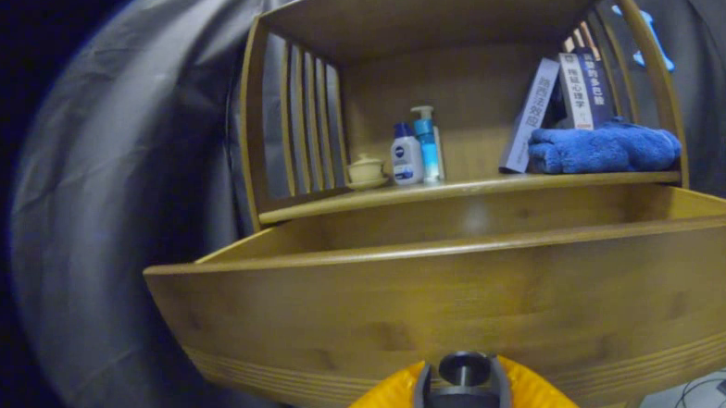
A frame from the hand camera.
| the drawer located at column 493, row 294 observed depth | 118 millimetres |
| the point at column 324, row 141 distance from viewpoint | 603 millimetres |
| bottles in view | Yes |
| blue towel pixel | column 604, row 147 |
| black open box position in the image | Not in frame |
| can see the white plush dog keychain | No |
